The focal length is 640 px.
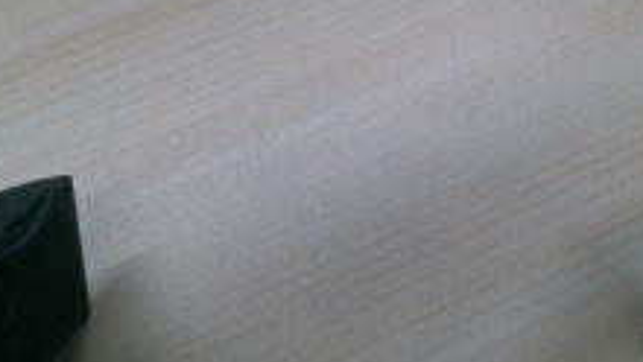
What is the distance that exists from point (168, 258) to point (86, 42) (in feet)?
0.159

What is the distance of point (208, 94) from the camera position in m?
0.117

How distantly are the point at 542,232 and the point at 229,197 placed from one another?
0.052m

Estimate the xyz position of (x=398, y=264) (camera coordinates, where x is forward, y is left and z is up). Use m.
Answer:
(0.102, -0.012, -0.013)

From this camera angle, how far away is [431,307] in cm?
9.9

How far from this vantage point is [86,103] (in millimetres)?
116

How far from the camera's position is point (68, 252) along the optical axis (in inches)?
3.27

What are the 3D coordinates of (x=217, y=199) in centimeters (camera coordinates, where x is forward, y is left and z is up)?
(10.7, 1.8, -0.3)

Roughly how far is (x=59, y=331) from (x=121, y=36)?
0.063m

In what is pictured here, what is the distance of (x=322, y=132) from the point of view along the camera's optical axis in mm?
113

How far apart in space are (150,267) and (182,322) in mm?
11

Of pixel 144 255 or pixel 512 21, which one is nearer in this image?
pixel 144 255

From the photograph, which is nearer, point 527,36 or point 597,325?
point 597,325

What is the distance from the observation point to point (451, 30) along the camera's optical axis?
123mm

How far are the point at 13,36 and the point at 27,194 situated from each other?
0.057 metres

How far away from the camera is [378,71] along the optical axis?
0.118 meters

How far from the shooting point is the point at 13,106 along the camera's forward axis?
0.380 ft

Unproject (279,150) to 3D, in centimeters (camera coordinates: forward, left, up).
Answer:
(11.1, 0.7, 0.5)

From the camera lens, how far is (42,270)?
0.252ft

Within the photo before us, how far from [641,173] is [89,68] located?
0.101m

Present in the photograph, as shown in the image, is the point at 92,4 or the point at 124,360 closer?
the point at 124,360
